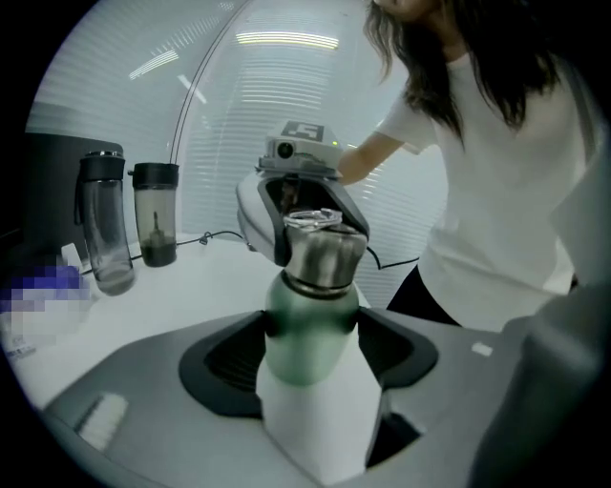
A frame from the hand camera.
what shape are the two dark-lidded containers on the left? tall and roughly cylindrical
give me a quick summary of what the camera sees A fisheye view of a green bottle with a metallic cap in front of a gripper-like device, with two dark-lidded bottles on a white table to the left and a person in a white t-shirt on the right.
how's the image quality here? soft and a bit blurry, with dark fisheye corners
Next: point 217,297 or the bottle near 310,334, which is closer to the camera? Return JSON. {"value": "bottle near 310,334"}
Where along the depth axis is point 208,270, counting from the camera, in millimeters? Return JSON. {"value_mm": 250}
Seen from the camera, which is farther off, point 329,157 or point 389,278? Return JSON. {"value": "point 389,278"}
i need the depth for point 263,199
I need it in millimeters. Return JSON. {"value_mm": 98}
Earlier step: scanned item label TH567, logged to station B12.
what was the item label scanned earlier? TH567
